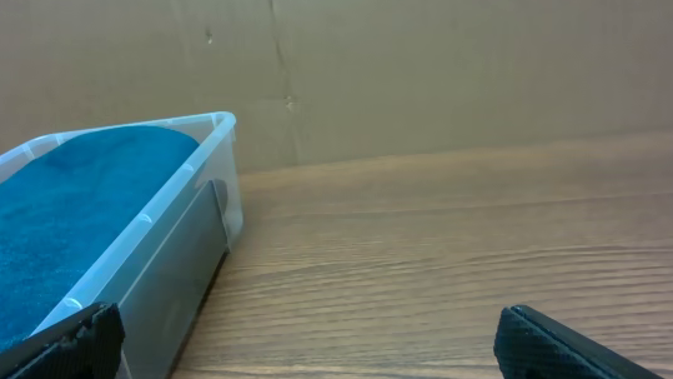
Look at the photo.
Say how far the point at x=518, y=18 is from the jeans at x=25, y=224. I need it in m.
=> ~0.607 meters.
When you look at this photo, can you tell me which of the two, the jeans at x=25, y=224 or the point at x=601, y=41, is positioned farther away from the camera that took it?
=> The point at x=601, y=41.
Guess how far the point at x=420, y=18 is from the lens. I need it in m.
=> ~0.556 meters.
